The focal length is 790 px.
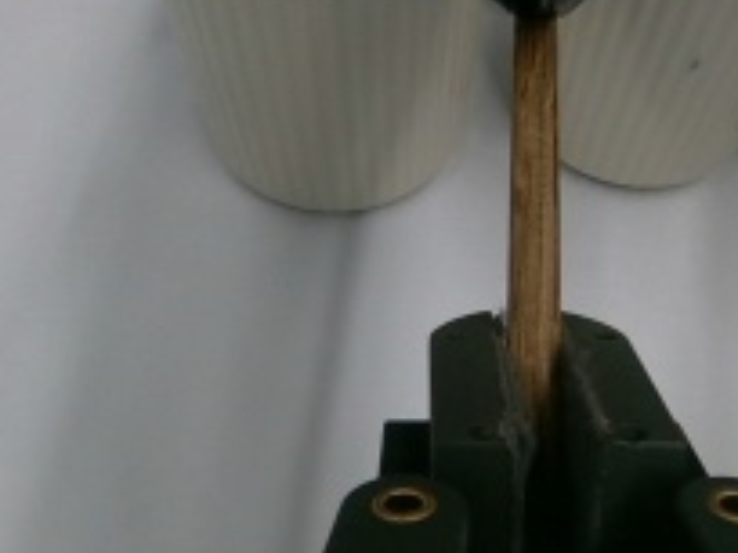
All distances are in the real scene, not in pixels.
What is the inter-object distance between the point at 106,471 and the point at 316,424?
58mm

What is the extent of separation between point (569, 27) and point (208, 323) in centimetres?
13.5

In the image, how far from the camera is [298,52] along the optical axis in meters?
0.191

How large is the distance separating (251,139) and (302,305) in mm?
51

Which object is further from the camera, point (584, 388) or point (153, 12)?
point (153, 12)

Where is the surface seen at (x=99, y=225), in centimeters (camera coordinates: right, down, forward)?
(-8.4, -1.5, 26.0)

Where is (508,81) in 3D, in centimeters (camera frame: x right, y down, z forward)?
(5.1, -7.0, 28.3)

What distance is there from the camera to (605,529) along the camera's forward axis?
7.3cm

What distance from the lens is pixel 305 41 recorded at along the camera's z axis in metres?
0.188

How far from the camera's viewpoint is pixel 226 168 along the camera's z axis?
0.269 meters

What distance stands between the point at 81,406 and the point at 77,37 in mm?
142

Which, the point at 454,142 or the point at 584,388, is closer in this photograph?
the point at 584,388

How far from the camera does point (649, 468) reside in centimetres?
7.2

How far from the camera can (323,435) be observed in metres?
0.224

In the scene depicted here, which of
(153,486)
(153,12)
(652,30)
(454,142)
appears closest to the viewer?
(652,30)

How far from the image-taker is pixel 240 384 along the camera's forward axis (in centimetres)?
23.3

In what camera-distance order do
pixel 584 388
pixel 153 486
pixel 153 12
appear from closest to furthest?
1. pixel 584 388
2. pixel 153 486
3. pixel 153 12

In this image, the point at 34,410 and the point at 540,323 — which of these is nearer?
the point at 540,323

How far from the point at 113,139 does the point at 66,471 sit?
0.113 meters

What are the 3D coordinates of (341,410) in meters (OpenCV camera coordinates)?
(-0.007, 0.039, 0.228)

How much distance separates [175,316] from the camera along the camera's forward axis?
24.4cm

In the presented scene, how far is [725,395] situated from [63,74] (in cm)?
24.7

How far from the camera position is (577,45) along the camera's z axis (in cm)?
21.9
